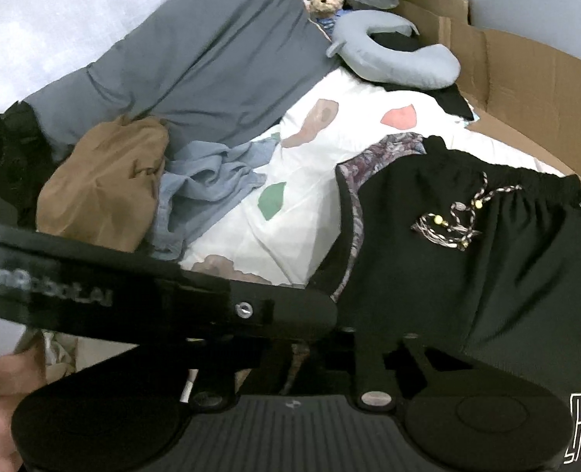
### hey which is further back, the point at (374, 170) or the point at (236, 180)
The point at (236, 180)

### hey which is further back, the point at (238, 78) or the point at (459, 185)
The point at (238, 78)

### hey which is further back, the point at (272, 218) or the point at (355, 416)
The point at (272, 218)

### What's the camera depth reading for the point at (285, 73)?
About 22.0 inches

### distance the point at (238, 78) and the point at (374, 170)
About 14.2 inches

